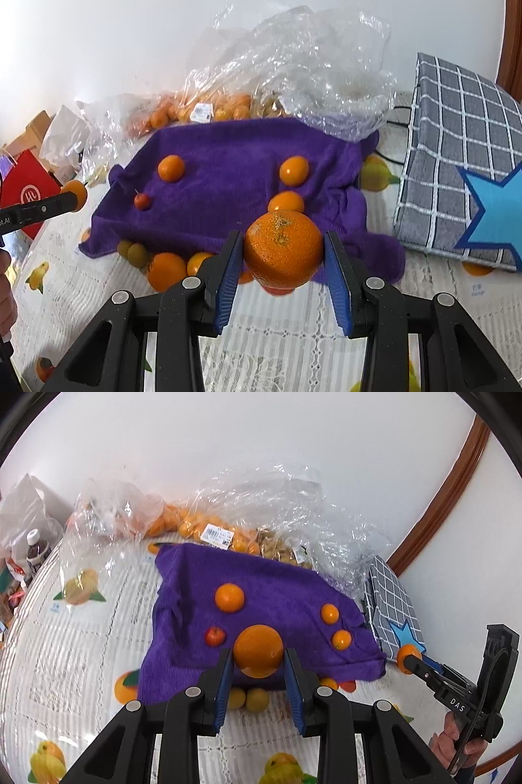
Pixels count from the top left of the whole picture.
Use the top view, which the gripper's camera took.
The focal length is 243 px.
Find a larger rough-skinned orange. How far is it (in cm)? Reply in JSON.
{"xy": [283, 253], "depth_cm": 10.5}
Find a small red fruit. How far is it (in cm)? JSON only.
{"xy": [143, 201], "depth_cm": 28.7}
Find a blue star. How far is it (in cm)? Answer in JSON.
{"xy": [487, 182], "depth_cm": 20.9}
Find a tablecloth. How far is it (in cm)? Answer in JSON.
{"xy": [298, 332], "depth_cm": 16.8}
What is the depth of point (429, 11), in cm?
31.3
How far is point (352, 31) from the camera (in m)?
0.24
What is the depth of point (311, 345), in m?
0.16
